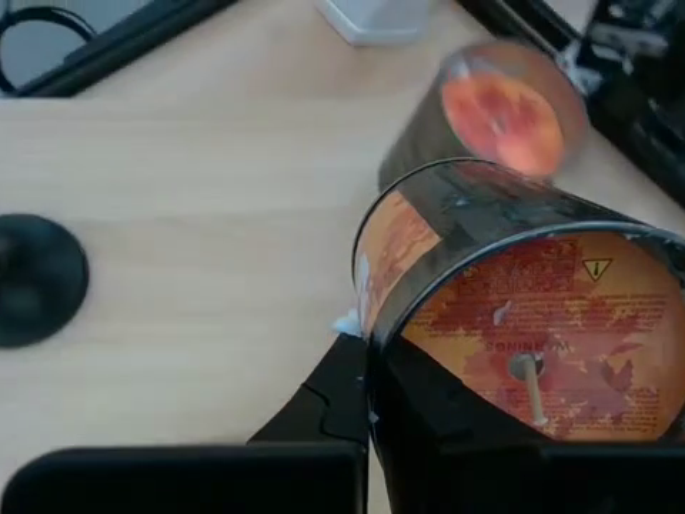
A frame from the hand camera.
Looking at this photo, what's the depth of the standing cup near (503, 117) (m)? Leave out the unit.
0.22
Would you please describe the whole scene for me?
A black gripper is holding a dark cylindrical container with an orange and red printed end over a light wooden surface. A similar container is behind it, and a round black object lies off to the left. Other black items are partly visible around the upper edges.
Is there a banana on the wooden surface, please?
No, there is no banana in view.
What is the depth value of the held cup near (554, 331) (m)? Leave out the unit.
0.12
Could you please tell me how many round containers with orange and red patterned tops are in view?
Two
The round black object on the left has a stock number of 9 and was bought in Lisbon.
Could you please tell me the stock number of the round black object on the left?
9
